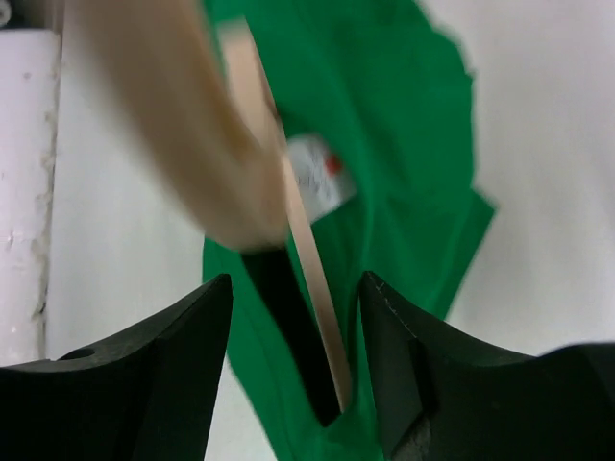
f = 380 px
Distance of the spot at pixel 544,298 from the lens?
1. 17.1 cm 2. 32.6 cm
2.
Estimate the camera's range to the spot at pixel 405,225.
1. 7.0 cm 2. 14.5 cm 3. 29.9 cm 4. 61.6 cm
3.
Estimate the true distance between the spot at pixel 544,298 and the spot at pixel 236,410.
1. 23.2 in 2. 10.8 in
2.
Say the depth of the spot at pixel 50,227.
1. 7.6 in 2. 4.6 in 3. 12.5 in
3.
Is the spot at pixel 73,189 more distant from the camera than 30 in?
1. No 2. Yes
1.
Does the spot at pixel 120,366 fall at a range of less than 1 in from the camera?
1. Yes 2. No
2.
